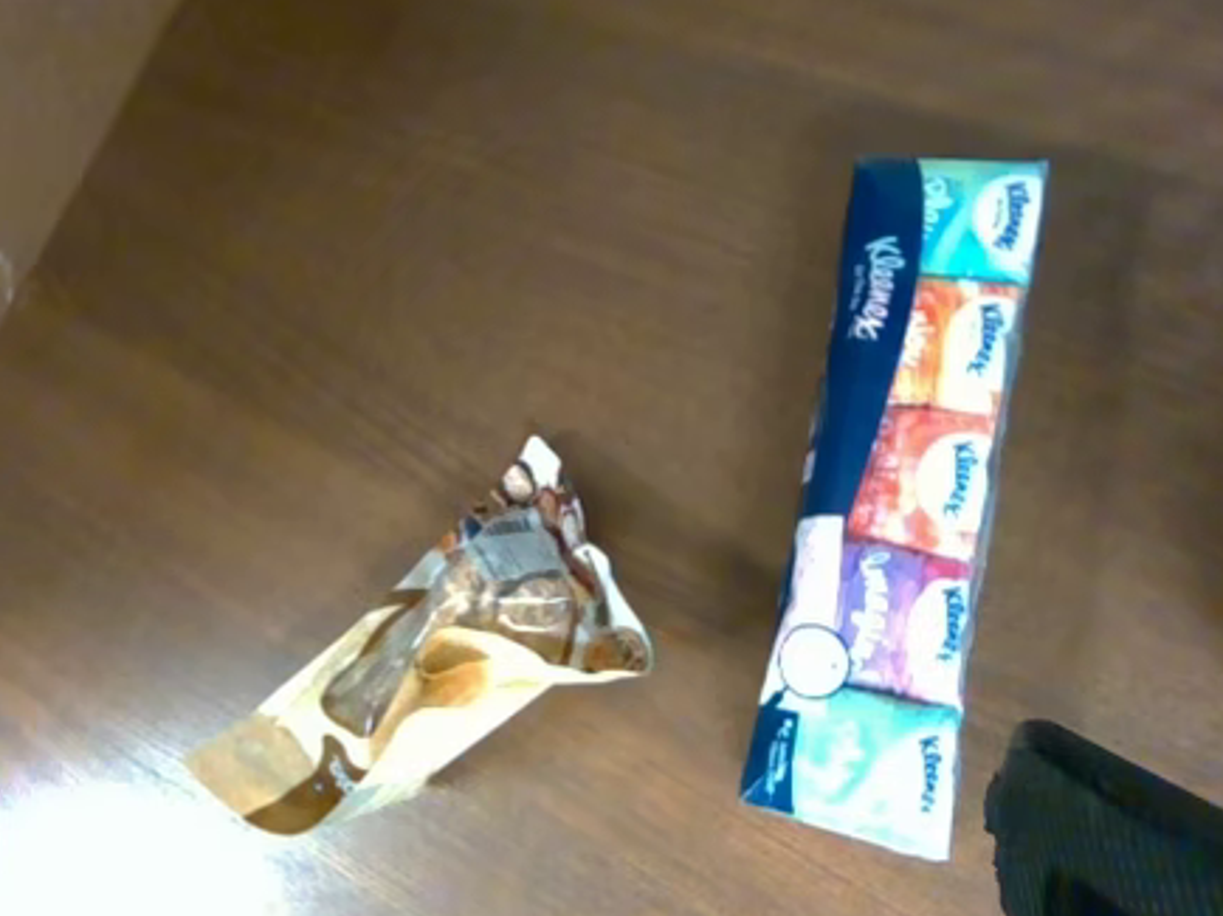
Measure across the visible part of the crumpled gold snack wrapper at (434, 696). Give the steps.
Physical size ≈ 17.7 cm
Edge pixels: (287, 835), (595, 546)
Size in the image = √((595 − 287)² + (835 − 546)²) = 422 px
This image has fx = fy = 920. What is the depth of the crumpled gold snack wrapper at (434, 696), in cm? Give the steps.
Distance from the camera = focal length × physical size ÷ size in the image = 920 × 17.7 ÷ 422 = 38.6 cm
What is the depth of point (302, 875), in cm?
44.1
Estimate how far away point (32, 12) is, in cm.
52.1
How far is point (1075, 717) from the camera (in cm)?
36.0
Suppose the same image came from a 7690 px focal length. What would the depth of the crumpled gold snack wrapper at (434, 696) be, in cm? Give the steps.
Distance from the camera = focal length × physical size ÷ size in the image = 7690 × 17.7 ÷ 422 = 322.5 cm
